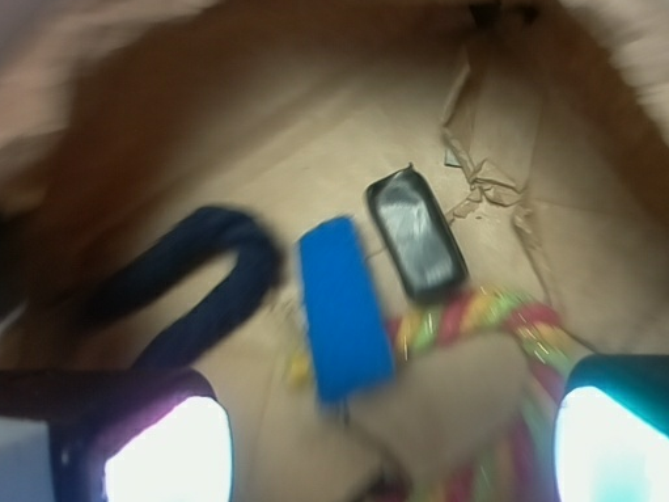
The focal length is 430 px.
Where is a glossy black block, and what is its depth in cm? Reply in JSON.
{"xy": [418, 230], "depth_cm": 15.6}
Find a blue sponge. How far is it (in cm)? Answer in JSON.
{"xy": [344, 306], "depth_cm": 16.1}
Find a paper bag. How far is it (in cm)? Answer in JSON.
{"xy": [605, 45], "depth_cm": 9.6}
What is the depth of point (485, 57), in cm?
19.0
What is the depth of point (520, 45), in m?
0.186
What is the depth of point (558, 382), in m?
0.166
